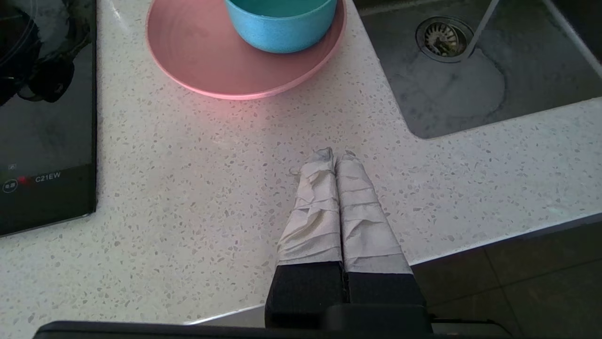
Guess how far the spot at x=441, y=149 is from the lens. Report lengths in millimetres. 277
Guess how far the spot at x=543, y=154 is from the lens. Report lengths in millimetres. 275
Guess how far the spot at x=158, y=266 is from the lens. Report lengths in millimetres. 253
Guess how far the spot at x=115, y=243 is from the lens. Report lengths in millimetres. 260
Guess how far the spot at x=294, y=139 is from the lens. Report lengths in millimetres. 288
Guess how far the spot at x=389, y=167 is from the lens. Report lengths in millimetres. 274
